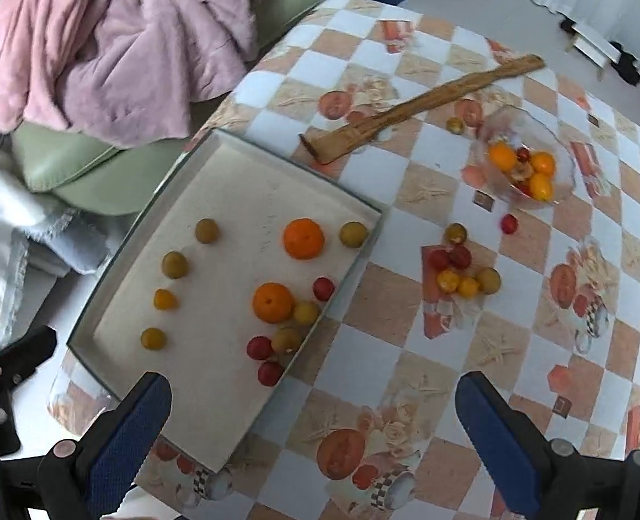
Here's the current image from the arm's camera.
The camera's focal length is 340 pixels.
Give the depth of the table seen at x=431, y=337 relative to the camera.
30.8 centimeters
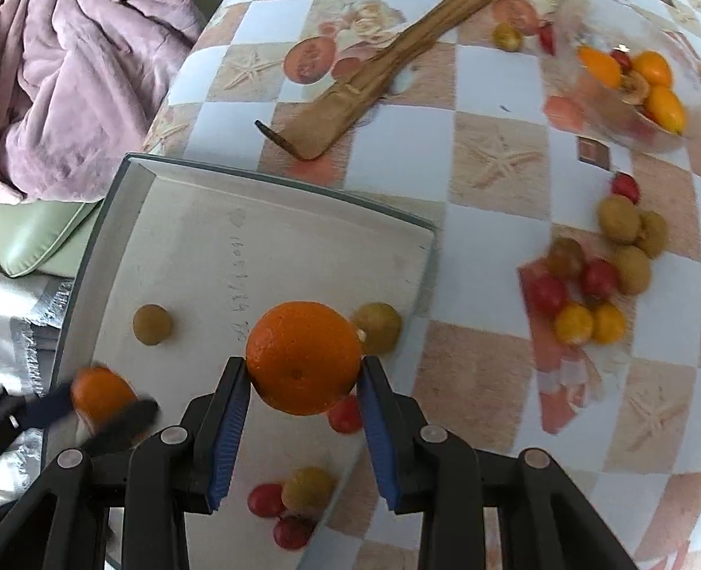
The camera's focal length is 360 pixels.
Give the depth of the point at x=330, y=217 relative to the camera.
19.9 centimeters
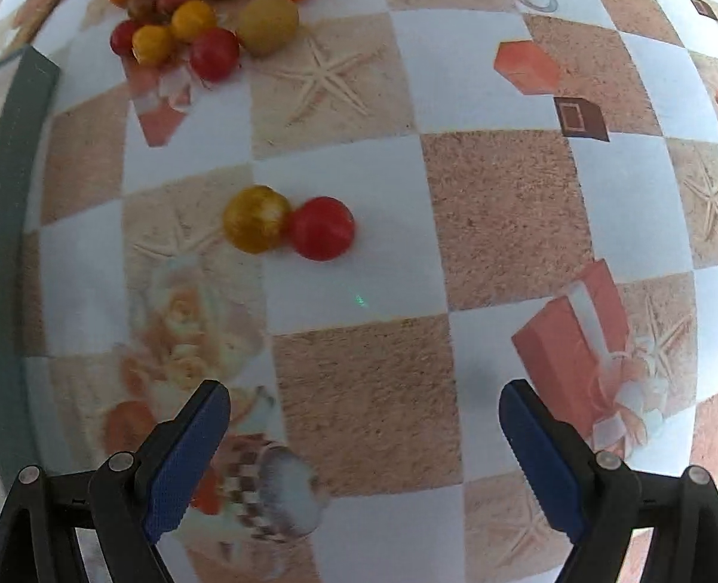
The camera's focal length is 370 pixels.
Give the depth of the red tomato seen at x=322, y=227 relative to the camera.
11.3 centimeters
